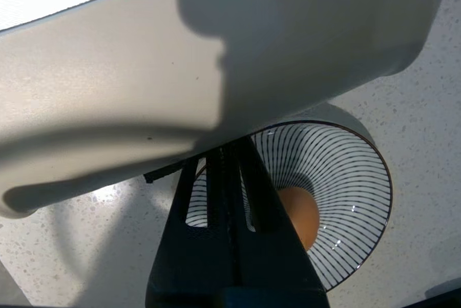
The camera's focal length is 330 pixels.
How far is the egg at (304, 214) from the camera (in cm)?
23.9
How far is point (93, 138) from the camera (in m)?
0.070
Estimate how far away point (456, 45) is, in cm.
24.8
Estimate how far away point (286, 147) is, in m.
0.249
